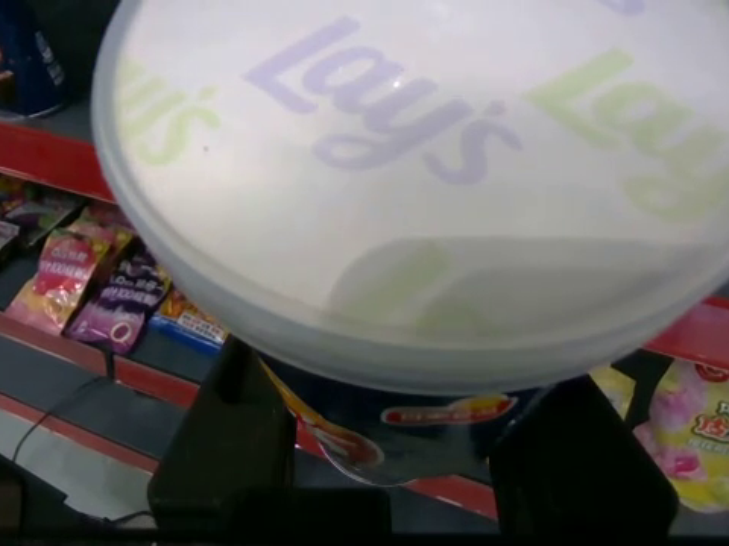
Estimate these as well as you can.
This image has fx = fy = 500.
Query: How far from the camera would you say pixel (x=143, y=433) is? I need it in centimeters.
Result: 104.2
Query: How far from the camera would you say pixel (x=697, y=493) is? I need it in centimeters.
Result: 58.2
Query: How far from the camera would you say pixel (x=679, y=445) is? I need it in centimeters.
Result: 56.2
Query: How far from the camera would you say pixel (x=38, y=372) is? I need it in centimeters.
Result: 111.9
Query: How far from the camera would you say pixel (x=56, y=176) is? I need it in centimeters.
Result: 37.5
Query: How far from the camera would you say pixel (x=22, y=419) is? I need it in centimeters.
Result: 110.1
